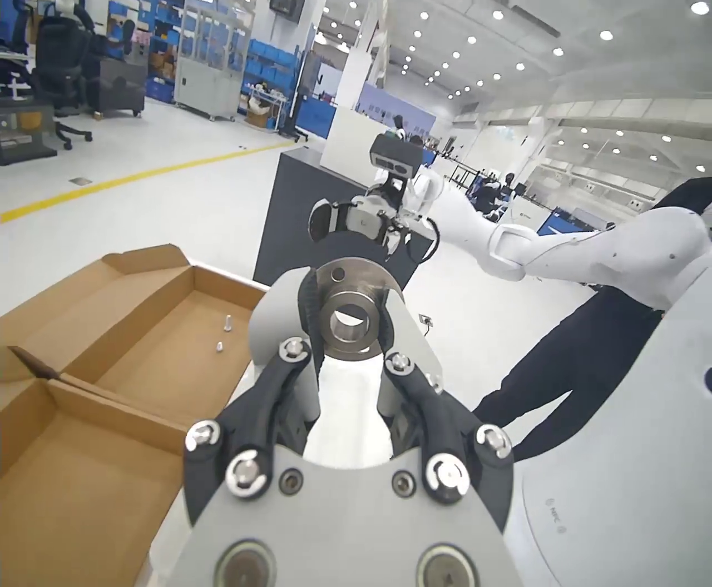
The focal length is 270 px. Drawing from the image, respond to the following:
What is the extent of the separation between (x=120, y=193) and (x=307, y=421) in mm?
2773

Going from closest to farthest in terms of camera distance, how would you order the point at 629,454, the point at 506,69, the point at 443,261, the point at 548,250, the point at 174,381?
the point at 629,454 < the point at 174,381 < the point at 548,250 < the point at 443,261 < the point at 506,69

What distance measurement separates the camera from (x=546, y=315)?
3566mm

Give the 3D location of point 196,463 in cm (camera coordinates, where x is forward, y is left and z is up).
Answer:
(6.4, 3.8, -4.1)

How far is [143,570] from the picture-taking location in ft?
0.844

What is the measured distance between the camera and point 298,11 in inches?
192.72

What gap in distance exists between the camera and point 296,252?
1.277 metres

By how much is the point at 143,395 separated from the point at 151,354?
0.265ft

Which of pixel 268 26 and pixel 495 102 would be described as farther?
pixel 495 102

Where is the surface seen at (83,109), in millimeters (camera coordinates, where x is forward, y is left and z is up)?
(2856, 3159, 2243)

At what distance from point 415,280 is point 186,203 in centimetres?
229.1

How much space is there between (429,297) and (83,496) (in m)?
2.609

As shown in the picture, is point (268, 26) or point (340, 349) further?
point (268, 26)

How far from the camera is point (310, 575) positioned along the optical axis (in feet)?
0.150

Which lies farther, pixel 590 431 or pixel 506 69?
pixel 506 69

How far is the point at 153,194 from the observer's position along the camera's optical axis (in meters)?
2.196

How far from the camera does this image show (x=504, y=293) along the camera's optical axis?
143.01 inches

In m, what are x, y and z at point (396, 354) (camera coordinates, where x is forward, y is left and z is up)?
(0.091, -0.017, -0.020)

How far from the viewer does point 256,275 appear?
1.397 meters

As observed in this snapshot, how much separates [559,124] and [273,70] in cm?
654.8

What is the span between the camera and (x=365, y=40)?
5.787 meters

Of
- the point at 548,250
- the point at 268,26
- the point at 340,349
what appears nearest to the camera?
the point at 340,349

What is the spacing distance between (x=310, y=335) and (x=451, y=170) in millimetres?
7227
